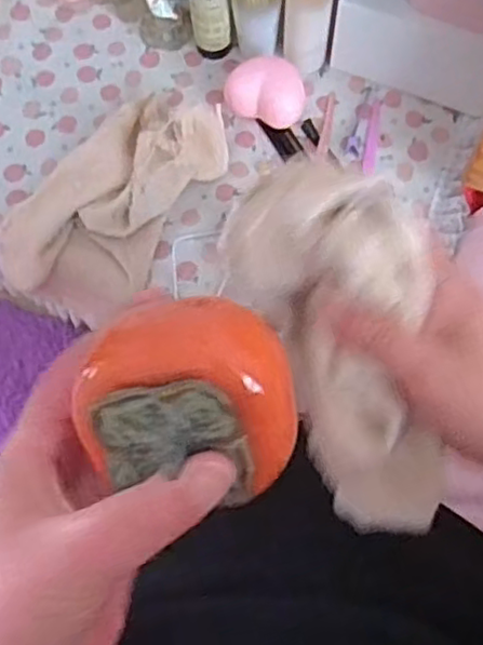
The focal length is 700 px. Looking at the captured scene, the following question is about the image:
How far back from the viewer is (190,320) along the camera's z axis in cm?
24.5

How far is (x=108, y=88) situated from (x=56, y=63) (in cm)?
6.0

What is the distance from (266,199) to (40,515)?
0.155 m

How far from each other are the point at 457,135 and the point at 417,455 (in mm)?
437

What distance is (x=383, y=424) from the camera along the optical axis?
0.305 metres

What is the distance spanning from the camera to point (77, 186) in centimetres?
62.9

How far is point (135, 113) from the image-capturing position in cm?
64.2

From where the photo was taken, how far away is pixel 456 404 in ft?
0.991

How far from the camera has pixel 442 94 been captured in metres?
0.675

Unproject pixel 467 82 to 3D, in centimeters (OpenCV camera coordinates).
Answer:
(22.0, -23.4, 65.5)

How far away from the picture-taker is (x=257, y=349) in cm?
24.3

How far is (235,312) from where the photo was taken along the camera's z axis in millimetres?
251

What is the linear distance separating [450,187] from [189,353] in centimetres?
48.7

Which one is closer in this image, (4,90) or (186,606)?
(186,606)

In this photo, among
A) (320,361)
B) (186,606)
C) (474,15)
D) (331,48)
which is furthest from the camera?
(331,48)

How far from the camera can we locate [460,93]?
66.5cm

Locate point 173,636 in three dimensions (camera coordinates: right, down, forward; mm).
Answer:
(-46, 216, 507)

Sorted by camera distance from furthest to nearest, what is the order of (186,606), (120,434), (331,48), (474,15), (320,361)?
1. (331,48)
2. (474,15)
3. (186,606)
4. (320,361)
5. (120,434)

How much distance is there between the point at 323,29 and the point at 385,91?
0.089 metres

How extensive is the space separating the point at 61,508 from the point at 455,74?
1.883 ft

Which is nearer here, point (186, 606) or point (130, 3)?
point (186, 606)

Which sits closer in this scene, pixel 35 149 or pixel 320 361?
pixel 320 361

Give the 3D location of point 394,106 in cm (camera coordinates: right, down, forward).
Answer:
(15.4, -21.7, 68.3)
